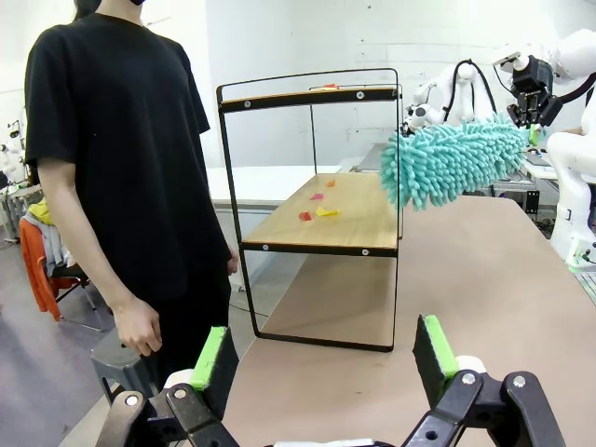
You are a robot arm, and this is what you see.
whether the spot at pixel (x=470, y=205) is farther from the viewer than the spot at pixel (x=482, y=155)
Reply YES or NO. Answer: YES.
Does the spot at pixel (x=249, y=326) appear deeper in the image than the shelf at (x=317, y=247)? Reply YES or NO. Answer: YES.
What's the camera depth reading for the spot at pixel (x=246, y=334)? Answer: Roughly 1.834 meters.
